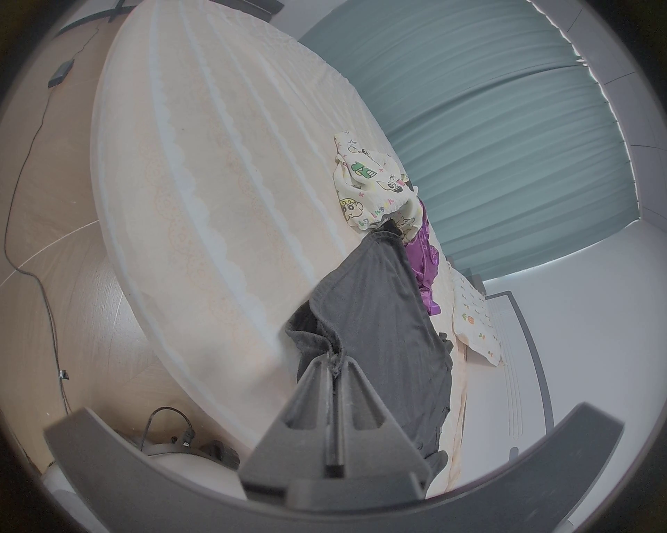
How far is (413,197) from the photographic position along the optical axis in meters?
0.298

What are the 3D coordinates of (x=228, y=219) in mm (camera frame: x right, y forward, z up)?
(-88, 135, 40)

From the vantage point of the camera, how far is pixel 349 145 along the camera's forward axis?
34.4 cm

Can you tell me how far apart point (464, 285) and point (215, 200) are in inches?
55.64

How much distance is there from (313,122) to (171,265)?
37.3cm

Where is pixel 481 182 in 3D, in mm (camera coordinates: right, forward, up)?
(1278, 1187, 730)

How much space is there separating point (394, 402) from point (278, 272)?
257 mm

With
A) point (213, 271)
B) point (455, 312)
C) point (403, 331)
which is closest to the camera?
point (213, 271)

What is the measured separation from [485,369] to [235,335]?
117.5 cm

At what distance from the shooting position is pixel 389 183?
0.924ft

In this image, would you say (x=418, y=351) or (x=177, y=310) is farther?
(x=418, y=351)

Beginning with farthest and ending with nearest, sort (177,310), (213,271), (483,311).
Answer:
(483,311)
(213,271)
(177,310)

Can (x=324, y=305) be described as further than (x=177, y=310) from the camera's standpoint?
Yes

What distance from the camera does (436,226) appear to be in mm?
1551

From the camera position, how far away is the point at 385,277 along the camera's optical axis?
0.316 meters

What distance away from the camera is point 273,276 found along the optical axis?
157mm

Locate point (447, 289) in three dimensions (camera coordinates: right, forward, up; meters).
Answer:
(0.618, 0.872, -0.126)

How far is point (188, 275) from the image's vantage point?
104 mm

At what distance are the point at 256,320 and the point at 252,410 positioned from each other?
0.074 meters

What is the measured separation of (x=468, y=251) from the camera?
58.46 inches

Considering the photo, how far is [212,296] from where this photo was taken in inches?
4.44

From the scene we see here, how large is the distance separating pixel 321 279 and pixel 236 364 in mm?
122

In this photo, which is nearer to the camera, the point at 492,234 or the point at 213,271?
the point at 213,271
